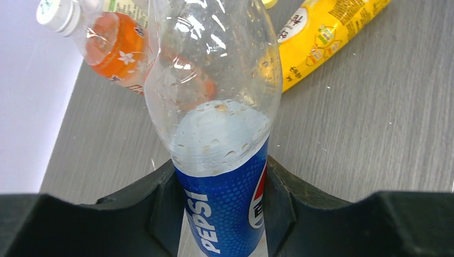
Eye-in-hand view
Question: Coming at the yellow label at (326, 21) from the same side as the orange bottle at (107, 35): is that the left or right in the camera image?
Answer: left

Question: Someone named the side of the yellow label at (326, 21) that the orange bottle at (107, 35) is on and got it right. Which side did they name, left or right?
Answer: left

